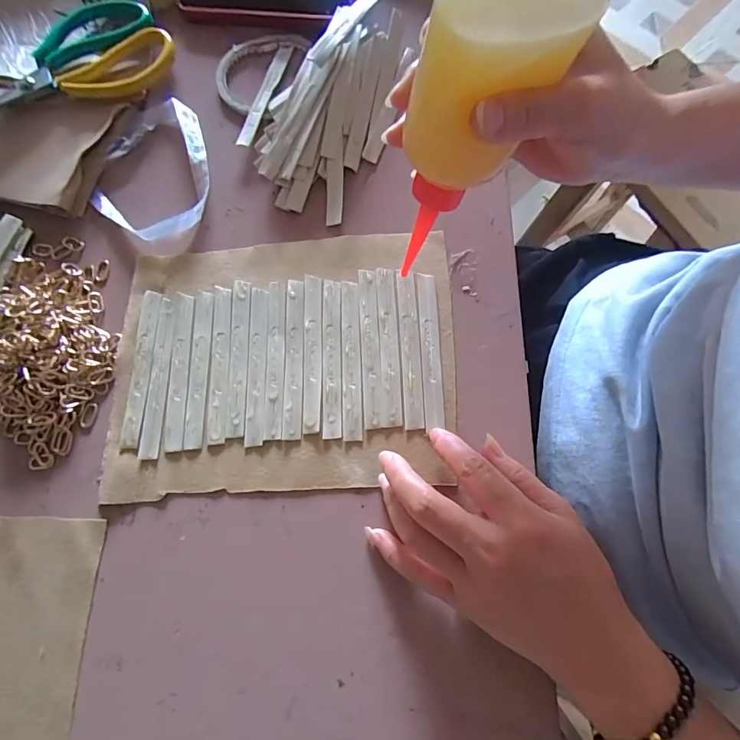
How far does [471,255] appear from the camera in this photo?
320 mm

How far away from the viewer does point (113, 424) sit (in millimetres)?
302

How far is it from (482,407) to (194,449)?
19.7 cm

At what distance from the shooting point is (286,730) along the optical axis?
247mm

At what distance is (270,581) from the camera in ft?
0.890

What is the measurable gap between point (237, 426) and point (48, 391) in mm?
135

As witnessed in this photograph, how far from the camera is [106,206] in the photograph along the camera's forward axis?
34.7 cm

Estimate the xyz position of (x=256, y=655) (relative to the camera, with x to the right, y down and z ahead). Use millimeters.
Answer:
(-68, 171, 259)

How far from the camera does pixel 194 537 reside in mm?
280

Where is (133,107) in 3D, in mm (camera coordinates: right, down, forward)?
(-203, -225, 371)

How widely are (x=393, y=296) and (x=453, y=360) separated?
0.063m

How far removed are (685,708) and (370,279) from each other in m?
0.293

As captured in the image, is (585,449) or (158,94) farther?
(158,94)

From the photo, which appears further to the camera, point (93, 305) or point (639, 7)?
point (639, 7)

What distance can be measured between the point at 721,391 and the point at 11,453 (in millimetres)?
433

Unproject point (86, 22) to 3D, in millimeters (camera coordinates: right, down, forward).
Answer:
(-258, -317, 394)

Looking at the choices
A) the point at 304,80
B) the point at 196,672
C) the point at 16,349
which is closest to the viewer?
the point at 196,672

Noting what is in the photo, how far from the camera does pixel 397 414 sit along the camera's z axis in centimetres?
29.0

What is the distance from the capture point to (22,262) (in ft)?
1.098

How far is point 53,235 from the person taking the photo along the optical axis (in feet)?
1.138

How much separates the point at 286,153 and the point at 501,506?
0.961 feet

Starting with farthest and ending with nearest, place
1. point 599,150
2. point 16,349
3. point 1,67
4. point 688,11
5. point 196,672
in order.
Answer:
point 688,11, point 1,67, point 16,349, point 196,672, point 599,150

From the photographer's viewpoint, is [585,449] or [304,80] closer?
[585,449]
